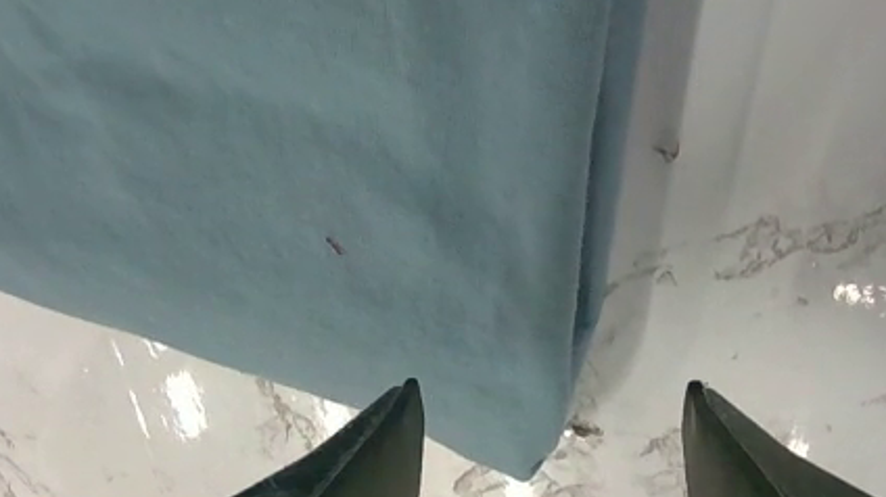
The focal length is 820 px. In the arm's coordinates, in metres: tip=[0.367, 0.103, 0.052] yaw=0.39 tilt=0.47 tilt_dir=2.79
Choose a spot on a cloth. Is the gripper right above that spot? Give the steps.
Cloth: pixel (264, 74)
Going straight down, the gripper lands at: (607, 310)
Gap right in the picture: about -0.070 m
Gap up in the picture: about 0.048 m
Picture right, in the arm's axes = (cos(yaw), sin(yaw)) = (cos(0.39), sin(0.39)) = (0.925, 0.380)
Picture up, in the arm's axes = (-sin(yaw), cos(yaw)) = (-0.380, 0.925)
Move = gap right * picture right + gap up * picture up = -0.070 * (0.925, 0.380) + 0.048 * (-0.380, 0.925) = (-0.083, 0.018) m
New position = tip + move = (0.367, 0.103) + (-0.083, 0.018) = (0.284, 0.121) m
Distance to move = sqrt((-0.083)^2 + 0.018^2) = 0.085 m
Lined up (within 0.02 m)? 0.085 >= 0.02, so no
